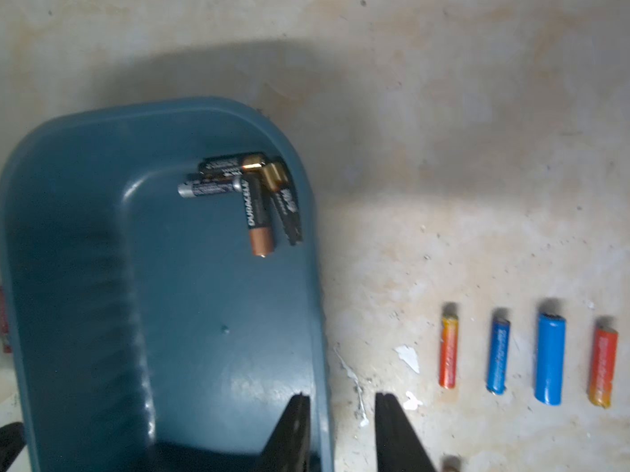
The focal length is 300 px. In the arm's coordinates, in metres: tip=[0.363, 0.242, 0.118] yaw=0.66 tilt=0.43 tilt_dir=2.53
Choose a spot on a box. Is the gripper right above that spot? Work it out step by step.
Box: at (86, 281)
Where the gripper would land: (351, 315)
Error right in the image ≈ -0.165 m
Error up in the image ≈ 0.022 m
Image right, in the arm's axes = (cos(yaw), sin(yaw)) = (cos(0.66), sin(0.66)) = (0.790, 0.613)
Image up, in the arm's axes = (-sin(yaw), cos(yaw)) = (-0.613, 0.790)
Move = error right · image right + error up · image up = -0.165 · (0.790, 0.613) + 0.022 · (-0.613, 0.790) = (-0.144, -0.084) m
New position = tip + move = (0.363, 0.242) + (-0.144, -0.084) = (0.219, 0.158) m
Length of the move = √((-0.144)² + (-0.084)²) = 0.167 m
Lined up (within 0.02 m)? 0.167 ≥ 0.02, so no
